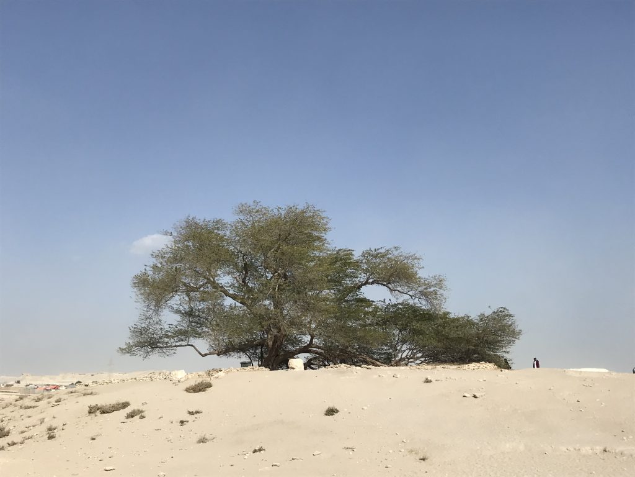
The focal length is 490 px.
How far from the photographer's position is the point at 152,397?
17.7 metres

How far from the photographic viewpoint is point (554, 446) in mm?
10805

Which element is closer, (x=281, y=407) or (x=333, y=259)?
(x=281, y=407)

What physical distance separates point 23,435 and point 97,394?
15.3ft

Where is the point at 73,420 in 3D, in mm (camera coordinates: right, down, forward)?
(-8021, 5962, 16109)

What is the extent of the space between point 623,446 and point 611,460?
90 cm

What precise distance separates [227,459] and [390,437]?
3923 millimetres

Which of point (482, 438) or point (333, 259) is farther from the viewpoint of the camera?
point (333, 259)

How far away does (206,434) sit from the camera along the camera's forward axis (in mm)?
13594

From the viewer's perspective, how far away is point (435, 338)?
1106 inches

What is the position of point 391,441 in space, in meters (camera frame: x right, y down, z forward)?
(1.77, 4.86, 11.72)

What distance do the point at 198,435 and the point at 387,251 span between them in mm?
19587

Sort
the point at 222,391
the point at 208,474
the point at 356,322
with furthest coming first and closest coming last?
the point at 356,322 > the point at 222,391 > the point at 208,474

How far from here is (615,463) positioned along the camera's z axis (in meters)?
9.66

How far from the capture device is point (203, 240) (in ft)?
90.6

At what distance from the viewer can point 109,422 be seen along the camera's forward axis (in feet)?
50.2

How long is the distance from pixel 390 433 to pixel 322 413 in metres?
2.55

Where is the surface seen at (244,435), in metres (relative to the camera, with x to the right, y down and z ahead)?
(-1.97, 5.28, 13.13)

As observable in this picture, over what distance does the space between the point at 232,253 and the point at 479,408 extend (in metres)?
17.8

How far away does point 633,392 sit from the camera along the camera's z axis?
13.6 m

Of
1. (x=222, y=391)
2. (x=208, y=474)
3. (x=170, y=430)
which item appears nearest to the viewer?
(x=208, y=474)

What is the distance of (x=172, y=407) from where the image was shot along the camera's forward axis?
16.2m

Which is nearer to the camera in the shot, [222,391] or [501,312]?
[222,391]
